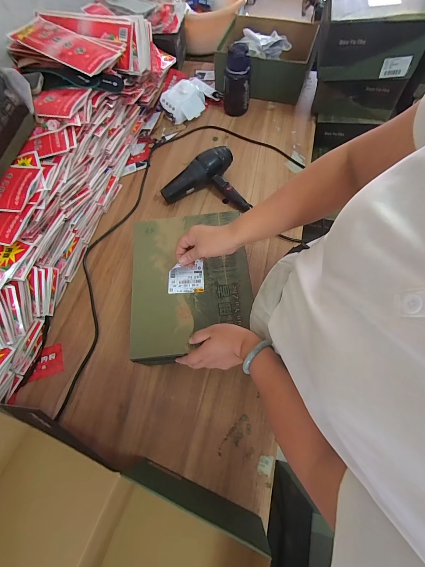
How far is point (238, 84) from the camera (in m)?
0.81
